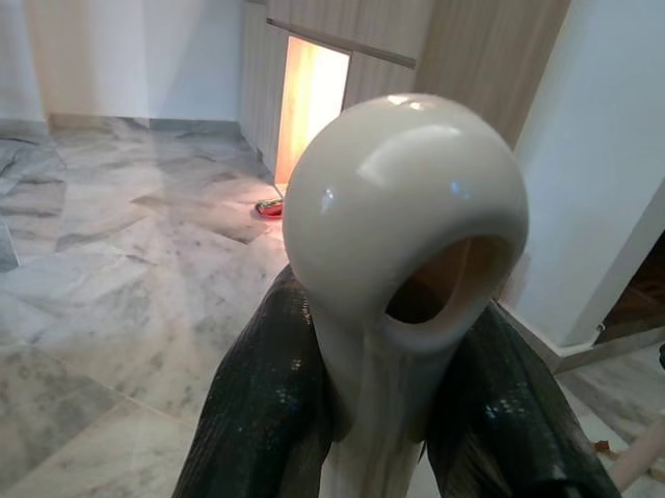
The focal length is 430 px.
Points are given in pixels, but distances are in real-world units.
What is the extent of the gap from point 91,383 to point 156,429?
8.65 inches

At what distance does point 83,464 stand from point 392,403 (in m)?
1.095

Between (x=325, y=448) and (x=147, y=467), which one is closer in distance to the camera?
(x=325, y=448)

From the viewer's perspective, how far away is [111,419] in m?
0.985

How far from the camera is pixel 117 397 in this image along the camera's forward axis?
103.2cm

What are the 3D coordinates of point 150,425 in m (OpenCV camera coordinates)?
(-0.438, 0.418, 0.988)

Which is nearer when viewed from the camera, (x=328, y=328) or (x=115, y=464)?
(x=328, y=328)

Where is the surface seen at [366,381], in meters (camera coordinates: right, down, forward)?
(0.004, 0.019, 0.060)

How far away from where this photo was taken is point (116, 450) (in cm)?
93.2

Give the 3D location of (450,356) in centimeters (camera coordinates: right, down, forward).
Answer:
(1.7, 1.6, 6.2)

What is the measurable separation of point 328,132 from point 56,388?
1.235m

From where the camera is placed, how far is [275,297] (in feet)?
0.235

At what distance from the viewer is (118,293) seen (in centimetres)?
135.0

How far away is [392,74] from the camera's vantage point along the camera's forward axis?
1.277 m

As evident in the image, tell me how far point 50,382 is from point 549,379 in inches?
49.49

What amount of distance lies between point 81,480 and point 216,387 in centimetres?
106.8

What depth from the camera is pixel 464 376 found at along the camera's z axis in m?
0.069

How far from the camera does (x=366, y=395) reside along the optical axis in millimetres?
63

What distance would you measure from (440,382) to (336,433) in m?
0.020

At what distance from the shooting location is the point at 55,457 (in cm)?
90.5
